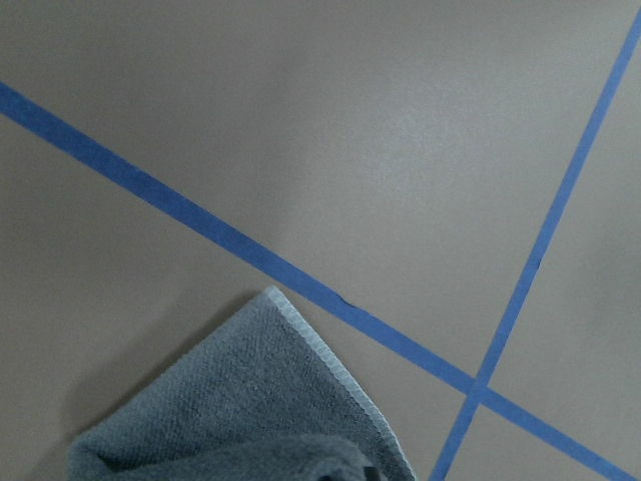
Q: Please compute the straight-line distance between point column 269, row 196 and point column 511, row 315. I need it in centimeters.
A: Roughly 15.7 cm
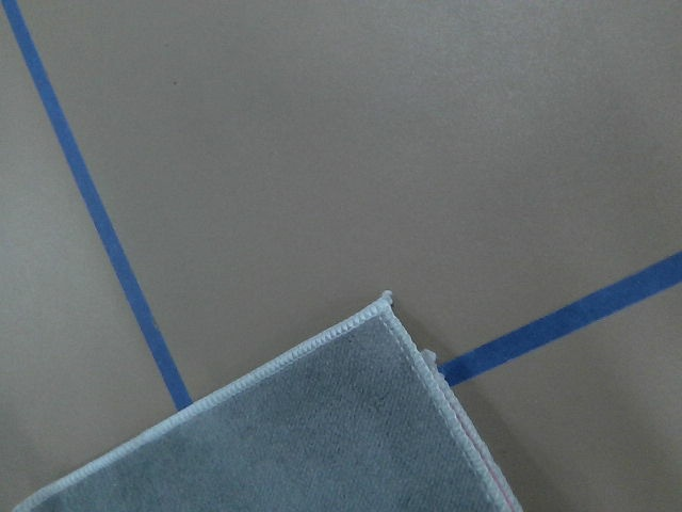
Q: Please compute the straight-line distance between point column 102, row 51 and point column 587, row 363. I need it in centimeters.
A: Roughly 28.5 cm
